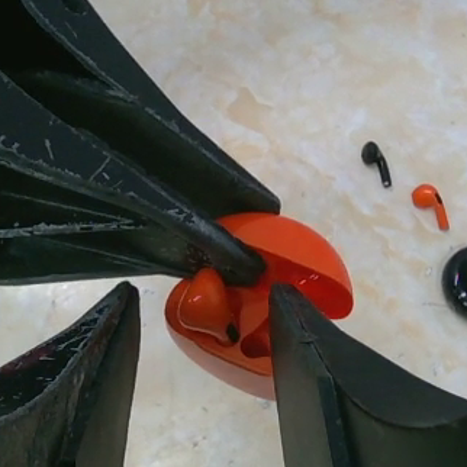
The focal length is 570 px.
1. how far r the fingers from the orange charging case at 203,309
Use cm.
0.6
